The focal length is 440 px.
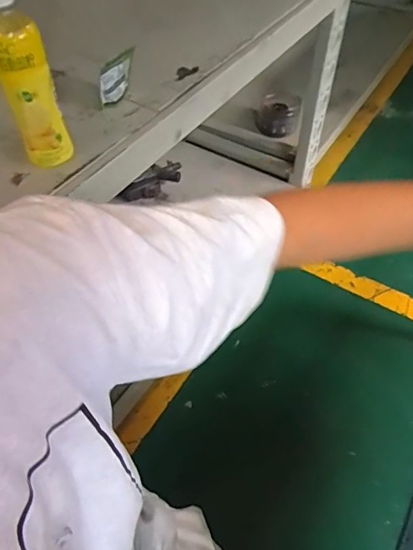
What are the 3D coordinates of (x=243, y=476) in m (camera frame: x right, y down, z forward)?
(0.093, 0.507, 1.099)

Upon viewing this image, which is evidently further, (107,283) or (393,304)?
(393,304)

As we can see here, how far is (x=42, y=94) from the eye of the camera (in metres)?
0.531

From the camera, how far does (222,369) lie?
3.866ft

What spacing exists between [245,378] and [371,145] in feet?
3.800

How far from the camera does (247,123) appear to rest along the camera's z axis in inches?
63.86

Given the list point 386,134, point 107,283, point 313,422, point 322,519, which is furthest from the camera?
point 386,134

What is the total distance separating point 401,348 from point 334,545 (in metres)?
0.545

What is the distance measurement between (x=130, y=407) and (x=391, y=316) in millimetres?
794

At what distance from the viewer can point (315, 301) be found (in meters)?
1.288

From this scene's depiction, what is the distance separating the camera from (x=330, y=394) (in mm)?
1144

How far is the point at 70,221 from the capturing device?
8.70 inches

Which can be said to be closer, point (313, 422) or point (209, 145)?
point (313, 422)

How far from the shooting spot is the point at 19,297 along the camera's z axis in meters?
0.181

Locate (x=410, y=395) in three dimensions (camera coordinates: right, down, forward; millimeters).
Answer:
(530, 313, 1153)

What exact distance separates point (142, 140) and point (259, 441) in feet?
2.685

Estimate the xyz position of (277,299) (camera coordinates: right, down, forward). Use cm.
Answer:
(19.9, 6.9, 124.5)

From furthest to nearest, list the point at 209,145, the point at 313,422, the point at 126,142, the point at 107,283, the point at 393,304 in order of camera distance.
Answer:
1. the point at 209,145
2. the point at 393,304
3. the point at 313,422
4. the point at 126,142
5. the point at 107,283

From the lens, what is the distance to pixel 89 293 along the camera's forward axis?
21.1cm

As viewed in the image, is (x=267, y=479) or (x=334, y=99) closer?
(x=267, y=479)

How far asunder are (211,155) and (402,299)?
772 mm

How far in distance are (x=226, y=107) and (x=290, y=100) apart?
25.2 centimetres

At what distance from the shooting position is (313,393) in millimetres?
1146
